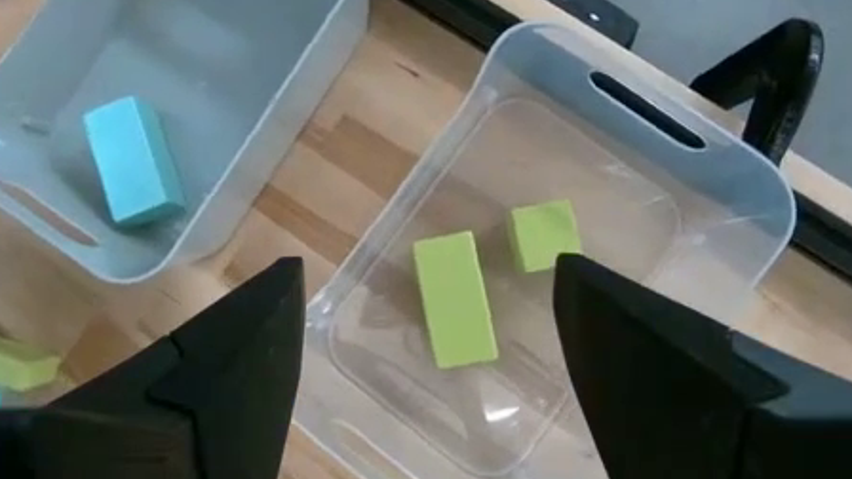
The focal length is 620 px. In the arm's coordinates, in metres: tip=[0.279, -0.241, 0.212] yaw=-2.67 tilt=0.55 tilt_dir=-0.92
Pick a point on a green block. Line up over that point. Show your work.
Green block: pixel (457, 318)
Going straight down, the gripper lands at: (444, 285)
Error right in the picture ≈ 0.006 m
Error up in the picture ≈ -0.014 m
Picture right, in the arm's axes = (cos(yaw), sin(yaw)) = (cos(-2.67), sin(-2.67)) = (-0.891, -0.454)
Picture up, in the arm's axes = (-sin(yaw), cos(yaw)) = (0.454, -0.891)
Move = error right × picture right + error up × picture up = 0.006 × (-0.891, -0.454) + (-0.014) × (0.454, -0.891) = (-0.012, 0.010) m
Target = tip + move = (0.279, -0.241) + (-0.012, 0.010) = (0.267, -0.231) m
Length of the move = √((-0.012)² + 0.010²) = 0.016 m
Lined up before the move (within 0.02 m)? 0.016 < 0.02, so yes
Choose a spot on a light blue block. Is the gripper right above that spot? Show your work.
Light blue block: pixel (128, 143)
Going straight down, the gripper lands at: (444, 285)
Error right in the picture ≈ -0.160 m
Error up in the picture ≈ 0.071 m
Picture right, in the arm's axes = (cos(yaw), sin(yaw)) = (cos(-2.67), sin(-2.67)) = (-0.891, -0.454)
Picture up, in the arm's axes = (-sin(yaw), cos(yaw)) = (0.454, -0.891)
Move = error right × picture right + error up × picture up = -0.160 × (-0.891, -0.454) + 0.071 × (0.454, -0.891) = (0.175, 0.009) m
Target = tip + move = (0.279, -0.241) + (0.175, 0.009) = (0.454, -0.232) m
Length of the move = √(0.175² + 0.009²) = 0.175 m
Lined up (within 0.02 m)? 0.175 ≥ 0.02, so no
